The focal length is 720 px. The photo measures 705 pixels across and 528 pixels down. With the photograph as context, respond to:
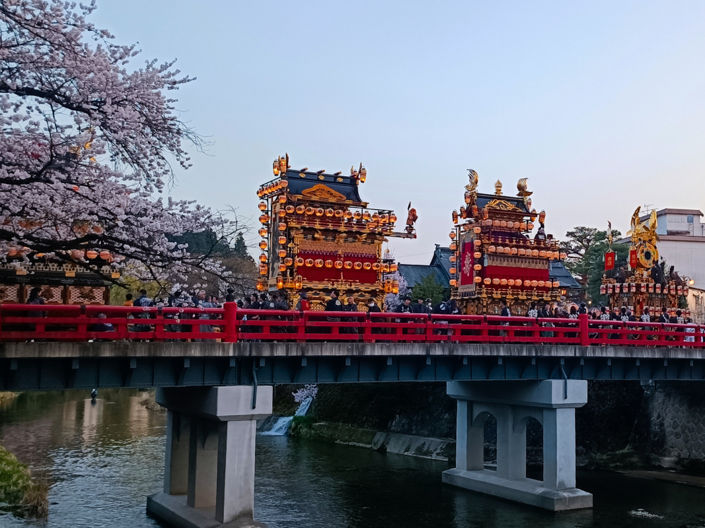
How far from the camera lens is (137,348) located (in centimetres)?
2066

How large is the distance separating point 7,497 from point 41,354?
11131 mm

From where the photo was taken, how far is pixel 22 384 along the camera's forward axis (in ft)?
64.5

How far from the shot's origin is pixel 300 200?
43.1 m

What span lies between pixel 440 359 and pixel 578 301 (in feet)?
168

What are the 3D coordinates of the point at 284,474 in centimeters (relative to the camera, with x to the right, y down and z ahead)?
(-329, 1020, 3504)

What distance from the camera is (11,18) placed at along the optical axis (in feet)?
47.7

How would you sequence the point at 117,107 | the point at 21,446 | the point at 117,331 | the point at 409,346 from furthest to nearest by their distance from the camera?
the point at 21,446, the point at 409,346, the point at 117,331, the point at 117,107

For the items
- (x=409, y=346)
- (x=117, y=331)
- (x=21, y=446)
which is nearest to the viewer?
(x=117, y=331)

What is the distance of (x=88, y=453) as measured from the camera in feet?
128

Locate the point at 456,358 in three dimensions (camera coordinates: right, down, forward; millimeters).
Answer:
(4027, 3653, 28062)

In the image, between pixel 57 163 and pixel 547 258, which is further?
pixel 547 258

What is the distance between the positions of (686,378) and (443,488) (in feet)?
40.3

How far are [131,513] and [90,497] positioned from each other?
10.8 ft

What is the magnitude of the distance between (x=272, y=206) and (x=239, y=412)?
22.5 meters

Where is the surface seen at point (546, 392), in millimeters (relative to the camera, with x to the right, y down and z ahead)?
(7889, 5236, 29420)

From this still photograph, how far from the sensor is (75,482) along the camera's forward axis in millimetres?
31746

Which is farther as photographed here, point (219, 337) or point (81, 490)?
point (81, 490)

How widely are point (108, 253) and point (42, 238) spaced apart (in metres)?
5.64

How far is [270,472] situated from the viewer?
117 ft

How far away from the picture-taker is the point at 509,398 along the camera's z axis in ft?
102

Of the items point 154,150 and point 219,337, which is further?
point 219,337

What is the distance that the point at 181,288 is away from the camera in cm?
2565
